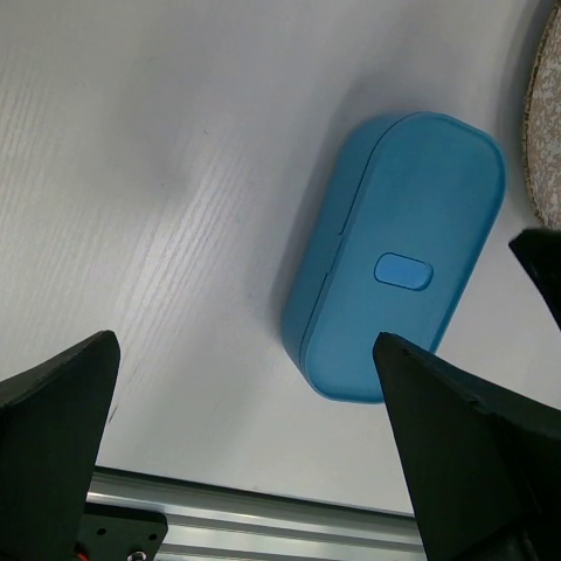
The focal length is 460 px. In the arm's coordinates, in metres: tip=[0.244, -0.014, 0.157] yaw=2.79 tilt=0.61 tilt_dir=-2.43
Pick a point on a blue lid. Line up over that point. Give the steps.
Blue lid: at (429, 198)
Going straight down, the gripper lands at: (174, 238)
Gap right in the image ≈ 0.147 m
Gap up in the image ≈ 0.027 m
Image right, in the arm's axes = (cos(yaw), sin(yaw)) = (cos(2.79), sin(2.79)) = (-0.939, 0.344)
Image up, in the arm's axes = (-sin(yaw), cos(yaw)) = (-0.344, -0.939)
Move = gap right × image right + gap up × image up = 0.147 × (-0.939, 0.344) + 0.027 × (-0.344, -0.939) = (-0.147, 0.025) m
New position = tip + move = (0.244, -0.014) + (-0.147, 0.025) = (0.097, 0.011) m
Distance to move = √((-0.147)² + 0.025²) = 0.149 m
Lined up before moving (within 0.02 m)? 0.149 ≥ 0.02, so no
